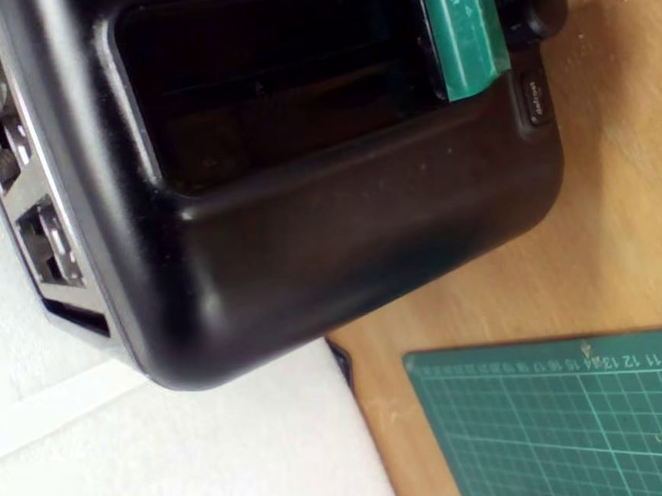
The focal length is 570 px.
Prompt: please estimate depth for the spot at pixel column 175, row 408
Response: about 624 millimeters

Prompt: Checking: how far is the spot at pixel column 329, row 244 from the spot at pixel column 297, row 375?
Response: about 470 millimeters

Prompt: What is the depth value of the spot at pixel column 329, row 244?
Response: about 252 millimeters

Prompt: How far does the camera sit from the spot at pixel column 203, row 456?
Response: about 631 millimeters

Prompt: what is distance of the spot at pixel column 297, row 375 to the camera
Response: about 693 millimeters

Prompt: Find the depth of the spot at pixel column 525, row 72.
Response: about 312 millimeters

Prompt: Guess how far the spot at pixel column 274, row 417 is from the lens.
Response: about 675 millimeters

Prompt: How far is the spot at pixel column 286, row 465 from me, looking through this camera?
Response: about 670 millimeters

